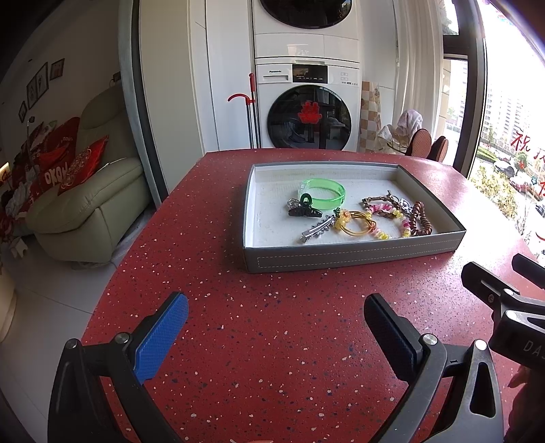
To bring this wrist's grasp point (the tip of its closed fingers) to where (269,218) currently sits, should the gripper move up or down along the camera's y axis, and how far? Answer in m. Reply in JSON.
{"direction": "up", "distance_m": 0.055}

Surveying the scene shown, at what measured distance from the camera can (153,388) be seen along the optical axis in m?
0.119

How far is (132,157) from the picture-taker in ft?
2.962

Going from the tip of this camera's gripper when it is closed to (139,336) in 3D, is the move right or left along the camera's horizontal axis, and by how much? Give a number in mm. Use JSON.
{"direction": "left", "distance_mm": 55}

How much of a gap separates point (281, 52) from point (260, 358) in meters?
1.244

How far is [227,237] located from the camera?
0.262 m

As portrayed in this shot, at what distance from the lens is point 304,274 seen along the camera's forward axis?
210mm

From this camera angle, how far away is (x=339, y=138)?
3.693 feet

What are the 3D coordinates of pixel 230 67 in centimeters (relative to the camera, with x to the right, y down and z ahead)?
(-24.6, -91.5, 87.6)

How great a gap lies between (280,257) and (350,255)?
0.070 meters

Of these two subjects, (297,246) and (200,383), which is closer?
(200,383)

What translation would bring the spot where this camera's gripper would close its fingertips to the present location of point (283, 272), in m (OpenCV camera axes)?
(0.009, 0.005, 0.083)

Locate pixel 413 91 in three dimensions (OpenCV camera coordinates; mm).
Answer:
(773, -793, 780)

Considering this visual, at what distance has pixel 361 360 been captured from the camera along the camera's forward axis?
137 millimetres

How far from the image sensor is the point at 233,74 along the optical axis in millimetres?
906

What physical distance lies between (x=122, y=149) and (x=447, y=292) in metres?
1.471

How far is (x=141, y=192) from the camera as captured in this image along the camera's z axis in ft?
3.247

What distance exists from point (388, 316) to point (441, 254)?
0.216 metres

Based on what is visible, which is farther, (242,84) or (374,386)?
(242,84)

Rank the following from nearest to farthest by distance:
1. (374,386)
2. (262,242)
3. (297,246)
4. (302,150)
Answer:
(374,386)
(297,246)
(262,242)
(302,150)

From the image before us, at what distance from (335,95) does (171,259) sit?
1.174 metres

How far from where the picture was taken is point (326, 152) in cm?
48.9

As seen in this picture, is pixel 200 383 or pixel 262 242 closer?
pixel 200 383

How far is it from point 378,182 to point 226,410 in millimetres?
404

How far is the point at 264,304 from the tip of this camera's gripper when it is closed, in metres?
0.065

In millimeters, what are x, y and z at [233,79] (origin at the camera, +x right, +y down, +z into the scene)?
(-228, -853, 923)

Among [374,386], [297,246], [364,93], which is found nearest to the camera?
[374,386]
